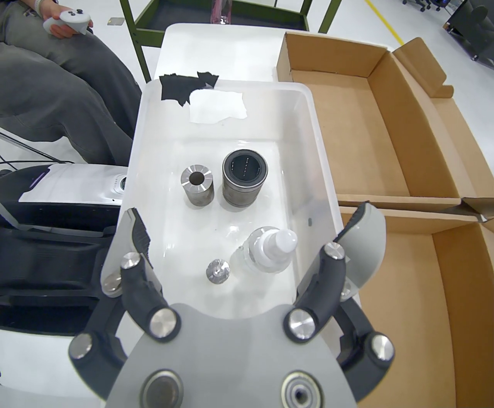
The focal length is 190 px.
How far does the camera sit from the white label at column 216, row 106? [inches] Approx. 9.6 in
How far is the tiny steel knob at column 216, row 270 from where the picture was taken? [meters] Approx. 0.189 m
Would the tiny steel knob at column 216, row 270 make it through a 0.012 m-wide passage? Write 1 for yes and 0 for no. 0
